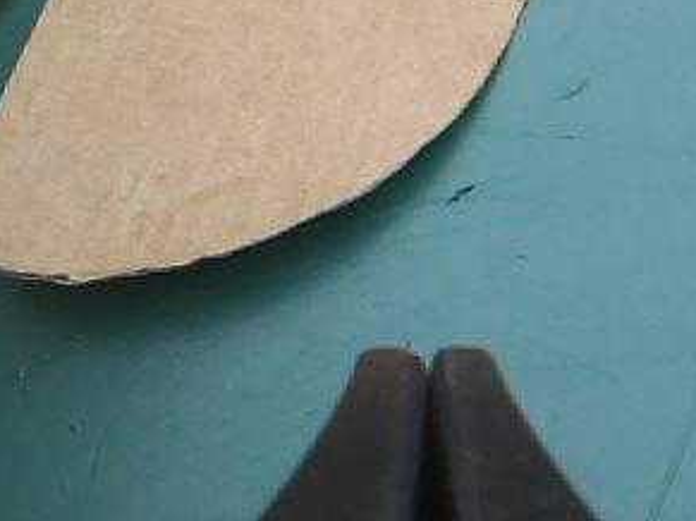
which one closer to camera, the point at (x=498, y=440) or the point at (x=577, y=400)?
point at (x=498, y=440)
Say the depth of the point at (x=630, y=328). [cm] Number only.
22.6
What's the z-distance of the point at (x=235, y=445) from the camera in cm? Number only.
22.3
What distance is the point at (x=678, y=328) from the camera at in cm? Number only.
22.6
